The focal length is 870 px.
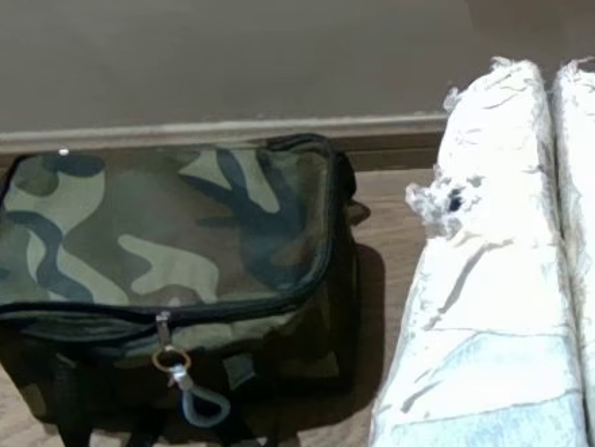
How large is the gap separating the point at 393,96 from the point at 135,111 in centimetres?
30.0

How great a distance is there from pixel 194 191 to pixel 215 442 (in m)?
0.237

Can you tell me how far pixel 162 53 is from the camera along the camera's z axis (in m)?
0.986

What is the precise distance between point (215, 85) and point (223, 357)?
36.1 cm

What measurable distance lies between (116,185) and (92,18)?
0.704ft

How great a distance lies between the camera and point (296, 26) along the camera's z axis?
932 millimetres

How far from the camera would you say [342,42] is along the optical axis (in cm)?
94.4

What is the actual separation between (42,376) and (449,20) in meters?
0.517

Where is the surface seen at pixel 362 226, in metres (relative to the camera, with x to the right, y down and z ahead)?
(0.077, 0.002, 1.012)

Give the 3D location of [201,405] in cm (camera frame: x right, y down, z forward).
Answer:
(-8.1, 16.3, 83.6)

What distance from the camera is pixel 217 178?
85.4 centimetres

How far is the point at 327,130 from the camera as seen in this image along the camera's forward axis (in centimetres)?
103.3

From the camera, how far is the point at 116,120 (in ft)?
3.520

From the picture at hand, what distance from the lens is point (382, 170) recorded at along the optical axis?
1061 millimetres

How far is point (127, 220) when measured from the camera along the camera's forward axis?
82.8cm

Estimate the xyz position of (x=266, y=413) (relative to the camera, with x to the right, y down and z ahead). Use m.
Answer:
(-0.025, 0.178, 0.865)

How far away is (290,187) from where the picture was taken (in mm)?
839
